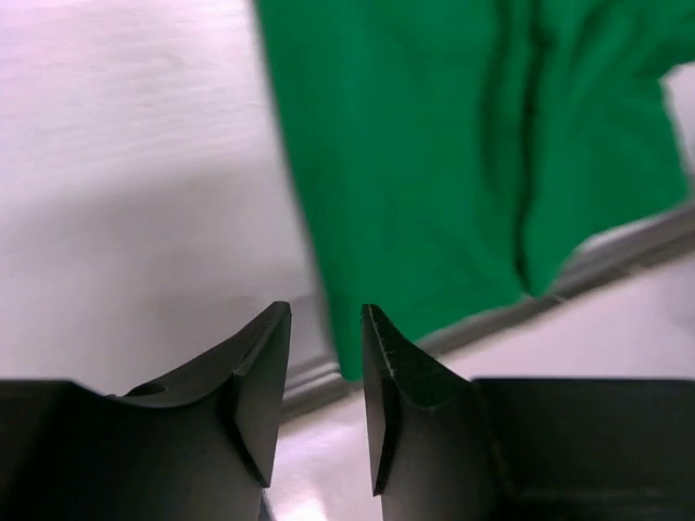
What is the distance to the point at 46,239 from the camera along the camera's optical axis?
0.450 ft

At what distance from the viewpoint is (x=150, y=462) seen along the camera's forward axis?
0.055m

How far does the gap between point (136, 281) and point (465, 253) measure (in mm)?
146

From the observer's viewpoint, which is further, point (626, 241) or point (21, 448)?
point (626, 241)

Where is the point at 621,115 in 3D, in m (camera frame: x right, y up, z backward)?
(0.141, 0.074, -0.210)

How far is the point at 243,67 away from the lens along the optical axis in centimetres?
13.8

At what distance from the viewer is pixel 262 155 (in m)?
0.152

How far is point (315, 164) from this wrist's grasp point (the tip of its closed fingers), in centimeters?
5.6

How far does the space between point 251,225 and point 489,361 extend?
16.8cm

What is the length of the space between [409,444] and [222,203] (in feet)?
0.390

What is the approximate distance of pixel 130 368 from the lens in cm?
16.7

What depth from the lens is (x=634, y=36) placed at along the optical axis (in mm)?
193

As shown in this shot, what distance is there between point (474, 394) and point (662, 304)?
0.344 meters

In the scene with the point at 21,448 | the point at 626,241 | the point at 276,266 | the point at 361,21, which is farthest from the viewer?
the point at 626,241

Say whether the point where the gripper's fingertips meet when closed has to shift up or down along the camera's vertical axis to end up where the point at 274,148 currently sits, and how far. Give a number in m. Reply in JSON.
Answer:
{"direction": "up", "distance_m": 0.059}

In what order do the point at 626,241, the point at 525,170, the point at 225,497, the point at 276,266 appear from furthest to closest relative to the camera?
the point at 626,241 > the point at 525,170 > the point at 276,266 > the point at 225,497

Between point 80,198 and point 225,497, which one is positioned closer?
point 225,497

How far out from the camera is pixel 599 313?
277mm

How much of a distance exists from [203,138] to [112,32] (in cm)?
3.8

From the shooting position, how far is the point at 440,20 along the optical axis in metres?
0.156

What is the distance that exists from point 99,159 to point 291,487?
0.192m

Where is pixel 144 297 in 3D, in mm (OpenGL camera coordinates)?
(-72, -12, -158)

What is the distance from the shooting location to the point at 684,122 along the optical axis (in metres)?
0.230

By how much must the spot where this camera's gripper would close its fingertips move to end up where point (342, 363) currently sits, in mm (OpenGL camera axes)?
(7, -31, -58)

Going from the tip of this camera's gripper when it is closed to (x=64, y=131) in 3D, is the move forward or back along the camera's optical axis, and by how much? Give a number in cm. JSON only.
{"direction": "back", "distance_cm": 2.3}

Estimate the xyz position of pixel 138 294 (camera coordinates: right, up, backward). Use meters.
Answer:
(-0.074, -0.011, -0.156)

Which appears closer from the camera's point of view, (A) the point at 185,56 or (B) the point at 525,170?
(A) the point at 185,56
